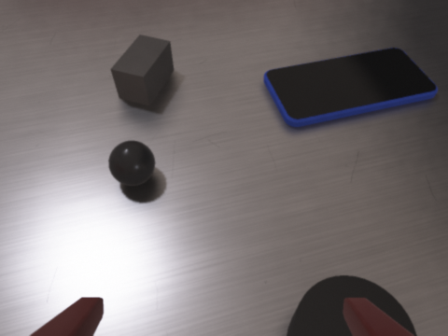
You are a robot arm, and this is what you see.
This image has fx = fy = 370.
<question>Say the depth of the phone at x=347, y=86.</question>
<answer>Approx. 316mm.</answer>
<question>Compare the depth of the ball at x=132, y=163 and the block at x=142, y=69. Which is farther?</question>
<answer>The block.</answer>
<question>How far does the camera sit from point x=213, y=138?</question>
<answer>Approx. 291mm.</answer>
<question>From where this photo was taken, how far away is point x=297, y=283?</question>
<answer>Approx. 221mm.</answer>
